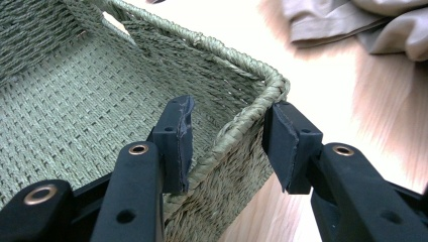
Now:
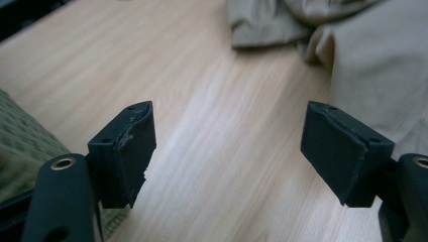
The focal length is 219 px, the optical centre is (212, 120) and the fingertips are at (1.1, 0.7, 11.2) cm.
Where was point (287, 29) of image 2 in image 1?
[349, 20]
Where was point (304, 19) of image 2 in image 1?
[372, 8]
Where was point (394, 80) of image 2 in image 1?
out of view
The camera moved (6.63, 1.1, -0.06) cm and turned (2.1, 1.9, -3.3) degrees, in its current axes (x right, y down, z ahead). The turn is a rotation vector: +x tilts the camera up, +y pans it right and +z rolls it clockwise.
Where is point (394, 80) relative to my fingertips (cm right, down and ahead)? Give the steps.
In image 1: out of view, so can't triangulate
Depth: about 17.6 cm
Right of the camera = (x - centre x) * depth / focal length = (394 - 212) * 17.6 / 219 = 14.6 cm
Down from the camera = (y - centre y) * depth / focal length = (80 - 120) * 17.6 / 219 = -3.2 cm
Offset = (right, down, depth) - fingertips = (14.6, -3.2, 17.6) - (1.1, 0.7, 11.2) = (13.5, -3.9, 6.4) cm
Between the fingers? no
